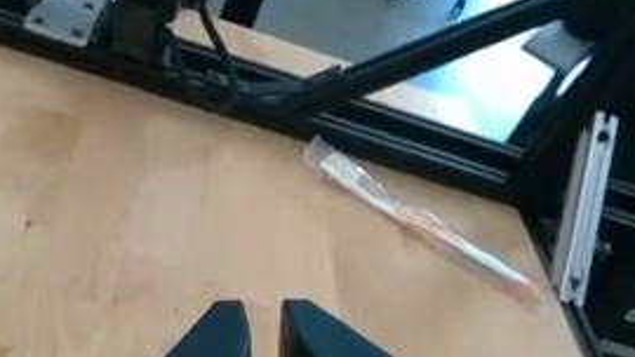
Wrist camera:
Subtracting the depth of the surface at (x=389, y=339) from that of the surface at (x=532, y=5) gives 113 mm.
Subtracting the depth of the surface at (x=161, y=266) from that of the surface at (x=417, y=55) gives 164 mm.
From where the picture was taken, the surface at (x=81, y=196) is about 464 mm away.
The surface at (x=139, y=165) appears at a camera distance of 514 mm.
